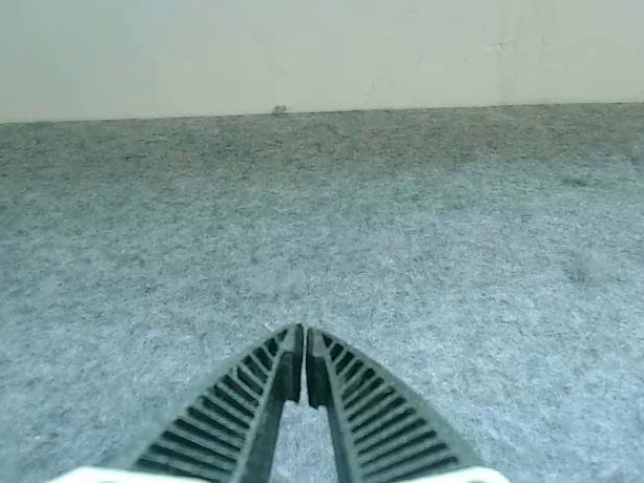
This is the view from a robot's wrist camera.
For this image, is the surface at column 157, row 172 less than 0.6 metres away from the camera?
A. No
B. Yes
B

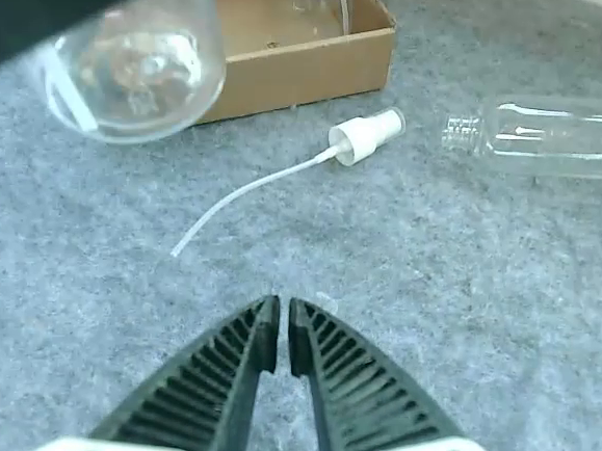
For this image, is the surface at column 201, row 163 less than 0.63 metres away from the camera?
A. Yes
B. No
A

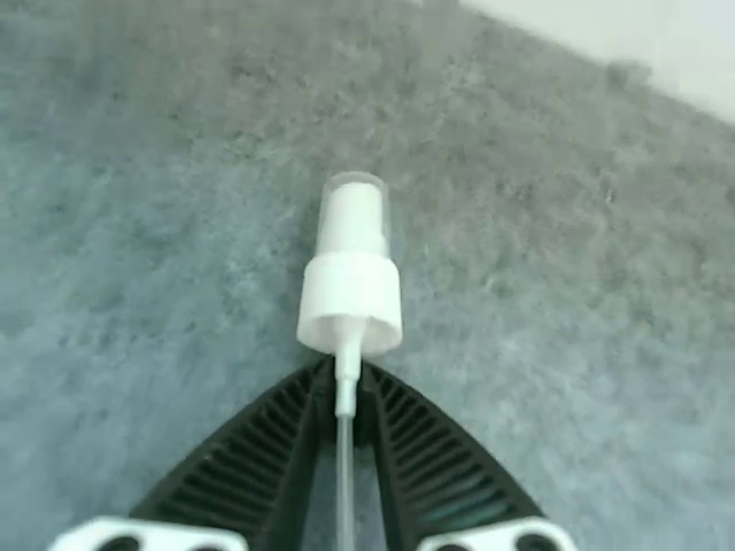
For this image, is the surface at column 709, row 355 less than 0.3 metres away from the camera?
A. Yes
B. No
A

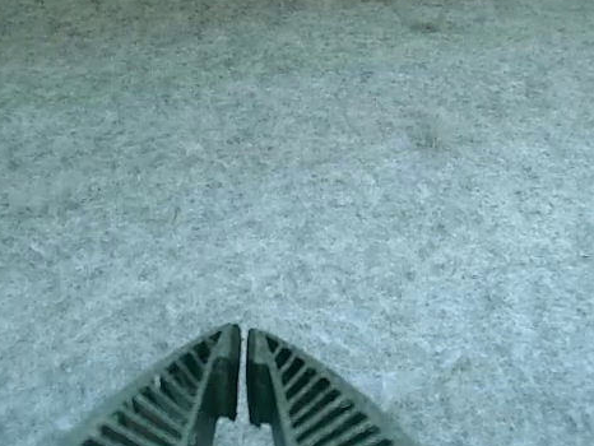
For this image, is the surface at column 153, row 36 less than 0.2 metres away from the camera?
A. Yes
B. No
B

